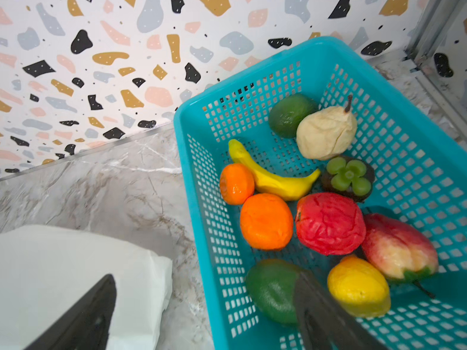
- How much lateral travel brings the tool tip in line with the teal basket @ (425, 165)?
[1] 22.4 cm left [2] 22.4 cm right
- [2]
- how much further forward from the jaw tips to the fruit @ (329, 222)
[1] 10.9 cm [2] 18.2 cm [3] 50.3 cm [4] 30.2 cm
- [1]
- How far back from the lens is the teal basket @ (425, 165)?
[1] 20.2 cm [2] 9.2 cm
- [1]
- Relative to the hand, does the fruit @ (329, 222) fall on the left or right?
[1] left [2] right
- [2]
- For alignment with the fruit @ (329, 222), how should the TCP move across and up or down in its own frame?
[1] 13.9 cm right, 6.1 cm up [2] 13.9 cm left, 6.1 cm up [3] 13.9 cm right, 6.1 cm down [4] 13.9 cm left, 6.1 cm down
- [3]
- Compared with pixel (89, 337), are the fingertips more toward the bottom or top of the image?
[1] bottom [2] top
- [2]
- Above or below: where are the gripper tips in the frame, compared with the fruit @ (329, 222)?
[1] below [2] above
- [1]
